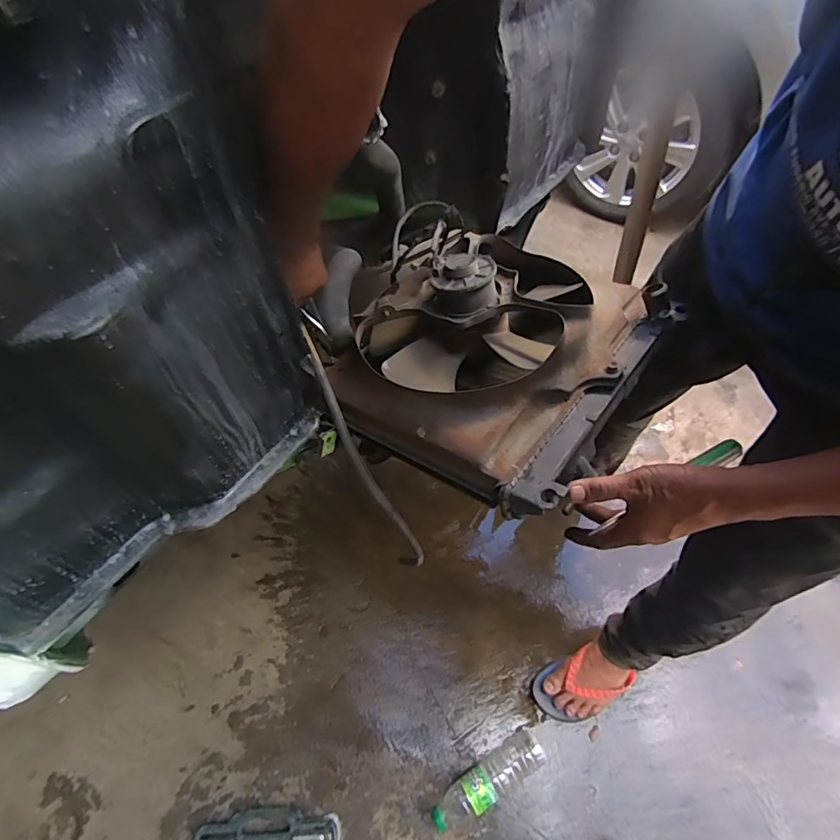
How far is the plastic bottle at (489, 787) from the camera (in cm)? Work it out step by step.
Edge pixels: (435, 825), (537, 741)
Real span: about 23.8 cm
Span in the image = sqrt((537 - 435)^2 + (825 - 741)^2) = 132 px
Focal length: about 470 px
Distance from the camera = focal length * real span / span in the image = 470 * 23.8 / 132 = 84.7 cm
